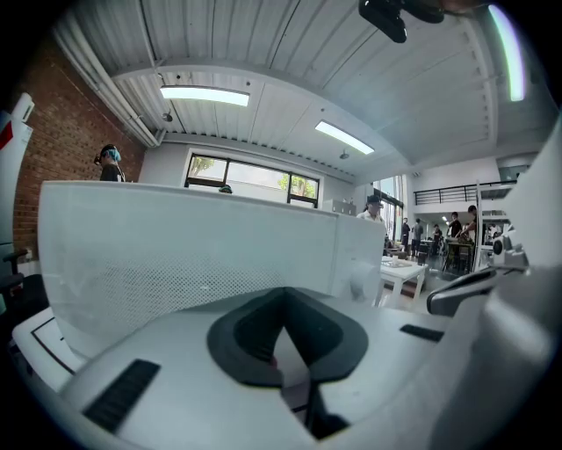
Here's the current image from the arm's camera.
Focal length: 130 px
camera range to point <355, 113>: 137.0 cm
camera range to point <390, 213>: 436.3 cm
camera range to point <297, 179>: 338.1 cm
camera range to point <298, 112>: 169.1 cm
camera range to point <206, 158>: 262.6 cm
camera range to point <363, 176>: 341.0 cm
